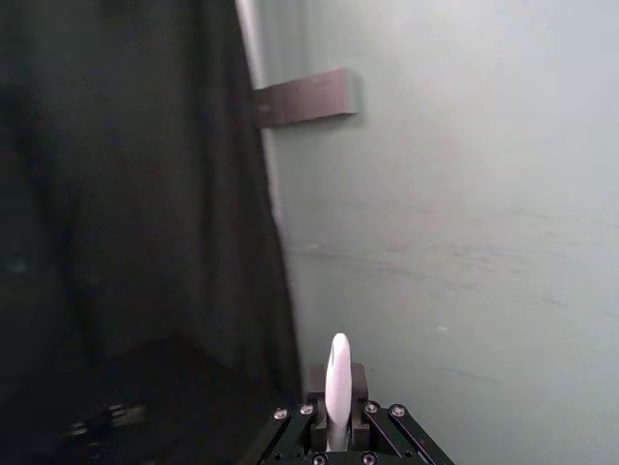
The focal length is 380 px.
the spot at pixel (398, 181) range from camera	0.740 meters
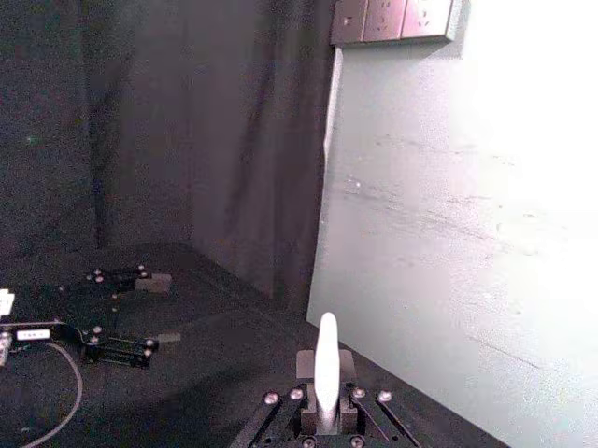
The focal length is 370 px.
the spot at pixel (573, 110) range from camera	0.546 meters
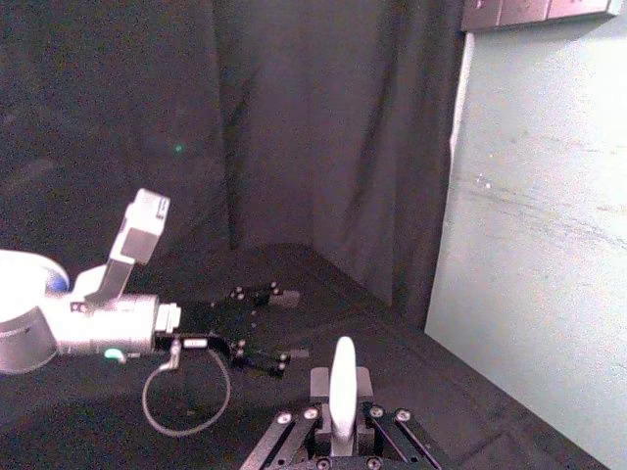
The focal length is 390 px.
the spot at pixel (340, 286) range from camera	0.725 meters
